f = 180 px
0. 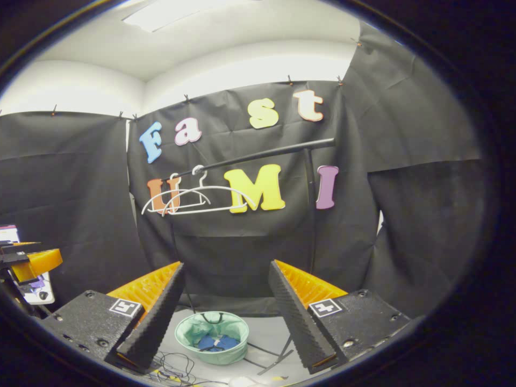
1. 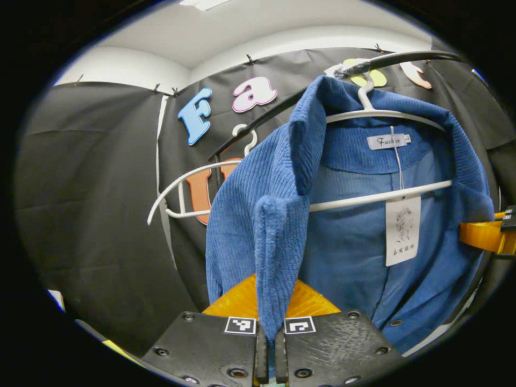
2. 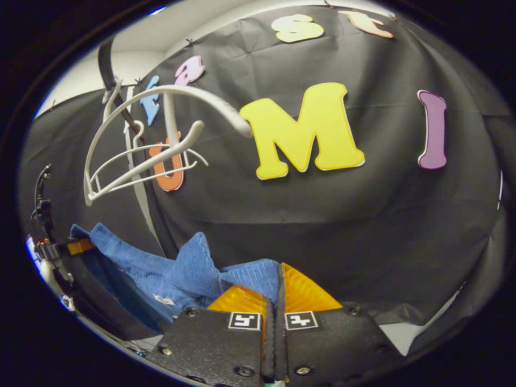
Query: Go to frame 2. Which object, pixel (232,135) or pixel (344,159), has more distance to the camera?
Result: pixel (232,135)
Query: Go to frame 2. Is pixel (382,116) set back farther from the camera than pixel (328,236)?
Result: no
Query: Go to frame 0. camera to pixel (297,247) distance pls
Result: around 1.087 m
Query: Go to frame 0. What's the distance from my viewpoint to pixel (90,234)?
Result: around 0.832 m
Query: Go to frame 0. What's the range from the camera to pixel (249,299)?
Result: around 1.222 m
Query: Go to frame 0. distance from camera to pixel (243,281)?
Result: around 1.152 m
